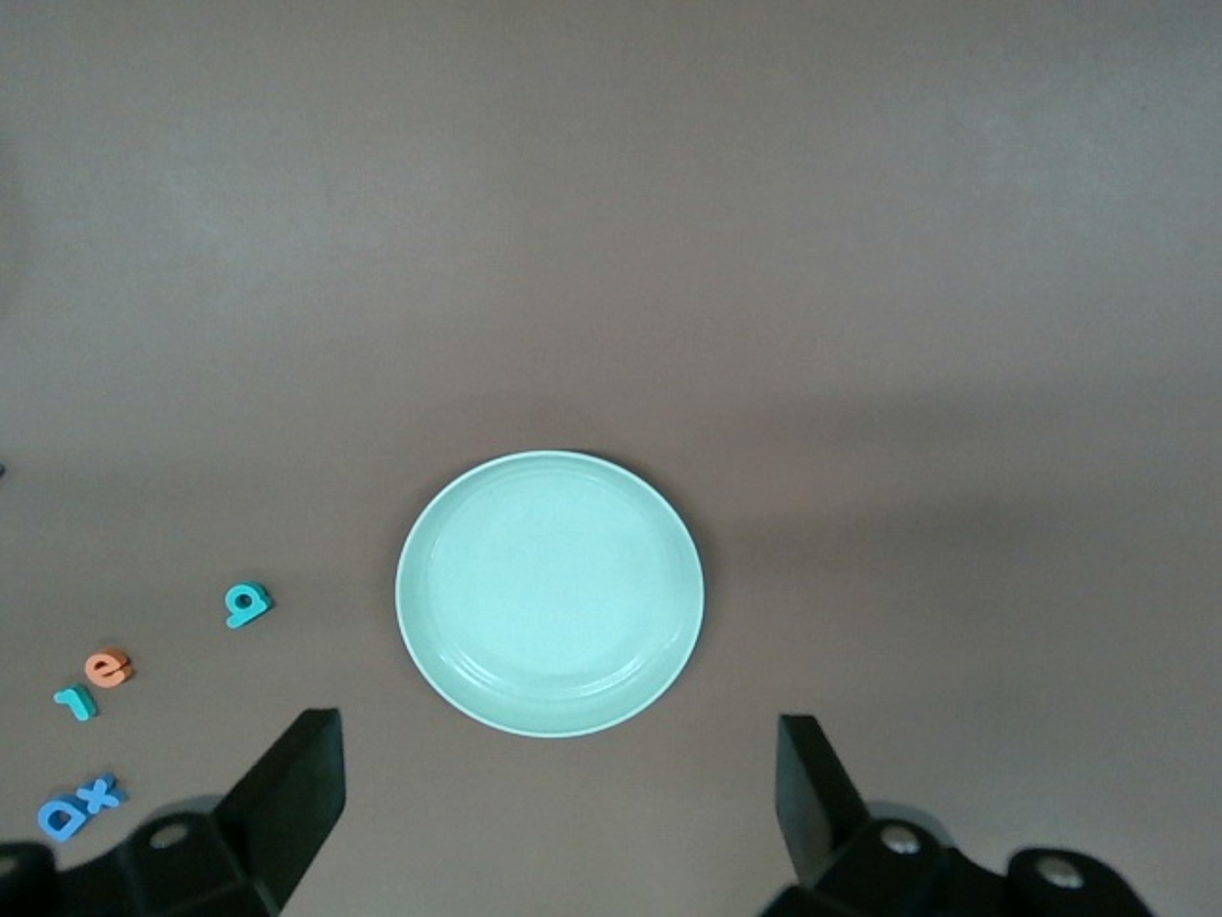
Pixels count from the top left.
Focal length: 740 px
Q1. From this photo, how wide is the round mint-green plate at (x=548, y=583) (m)? Digits only.
A1. 0.197

